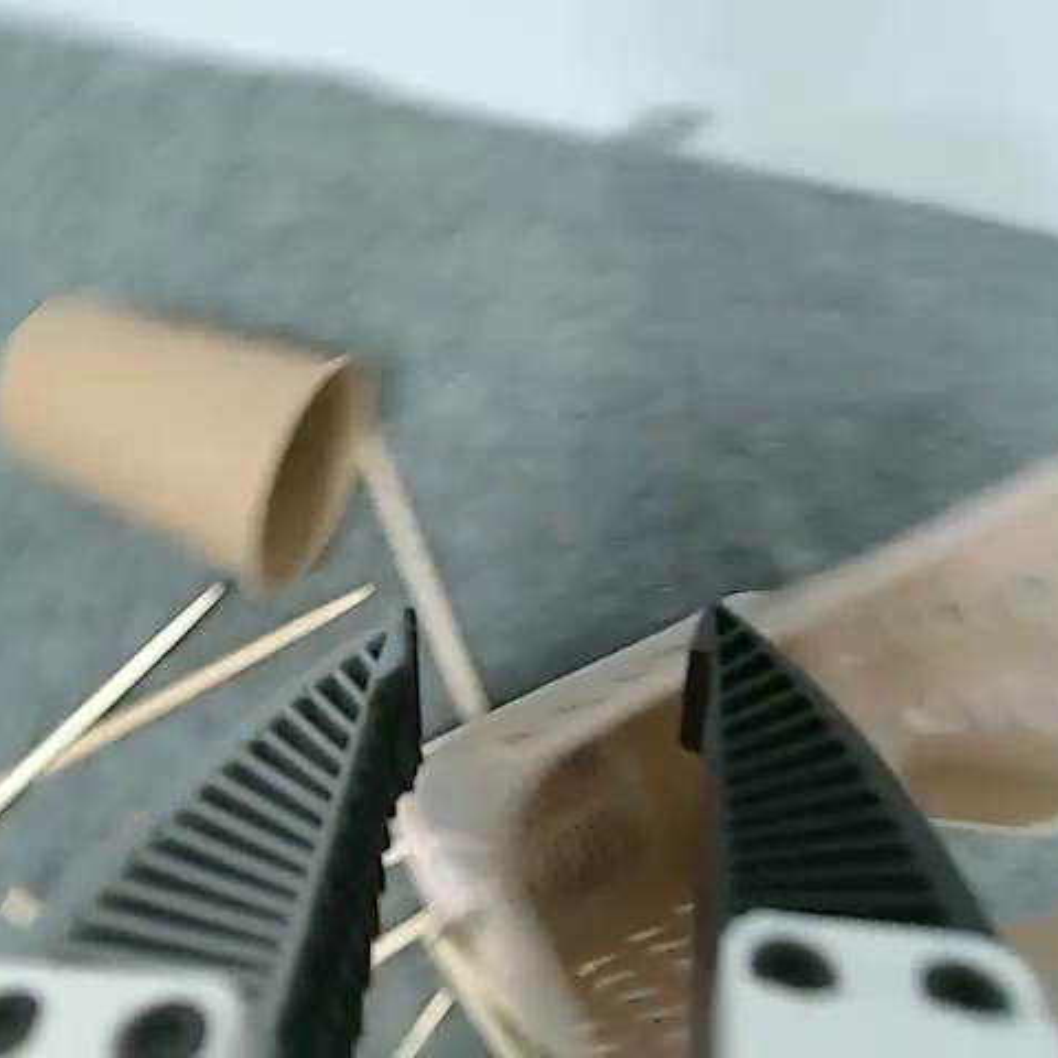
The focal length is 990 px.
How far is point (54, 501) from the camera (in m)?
0.317
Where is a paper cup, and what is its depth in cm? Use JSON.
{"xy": [181, 430], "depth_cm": 26.8}
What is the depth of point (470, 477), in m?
0.331
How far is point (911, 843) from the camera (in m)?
0.090
